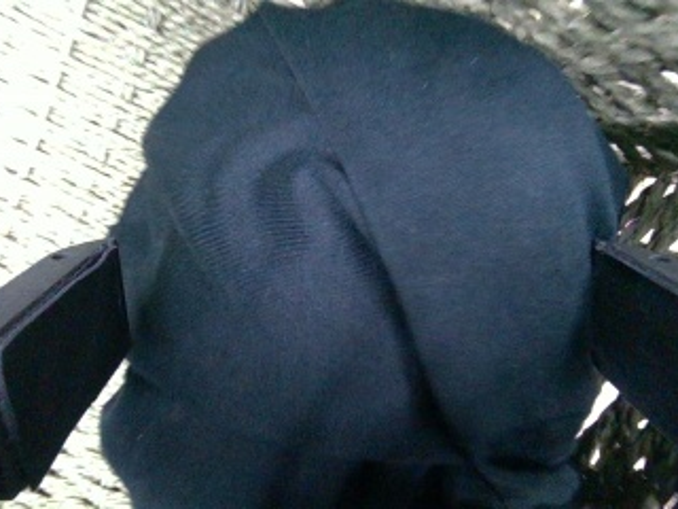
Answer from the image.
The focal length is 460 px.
- Taking 7 centimetres as the threshold, is pixel (x=179, y=47) beyond it from the camera? (yes/no)
- yes
- camera to pixel (x=657, y=187) distance pls
No need to be exact. Reply in plain English.
- Its depth is about 13 centimetres.
- Pixel (x=634, y=26) is how far from the camera? No need to be exact. Reply in plain English.
- That's 8 centimetres.
- Would you say pixel (x=15, y=162) is behind pixel (x=454, y=227), depth-wise, from the camera's view? (yes/no)
- yes
- Estimate the distance between the camera and pixel (x=276, y=414). No need to be exact. Reply in plain English.
- The camera is 8 centimetres from pixel (x=276, y=414).
- From pixel (x=657, y=187), how far is pixel (x=634, y=26)? No need to be exact. Reply in plain English.
- Roughly 6 centimetres.
